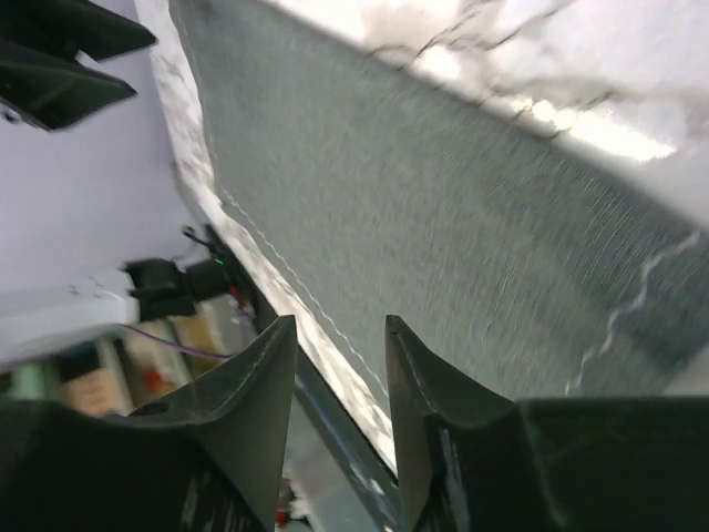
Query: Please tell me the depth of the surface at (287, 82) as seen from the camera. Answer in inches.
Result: approx. 11.6 in
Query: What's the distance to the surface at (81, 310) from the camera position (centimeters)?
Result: approx. 54.9 cm
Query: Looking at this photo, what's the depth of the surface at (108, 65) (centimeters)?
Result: approx. 67.6 cm
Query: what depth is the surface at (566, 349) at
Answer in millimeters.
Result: approx. 173 mm
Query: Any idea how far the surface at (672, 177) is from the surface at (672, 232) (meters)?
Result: approx. 0.016 m
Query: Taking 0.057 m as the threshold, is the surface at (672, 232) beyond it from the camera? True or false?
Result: true
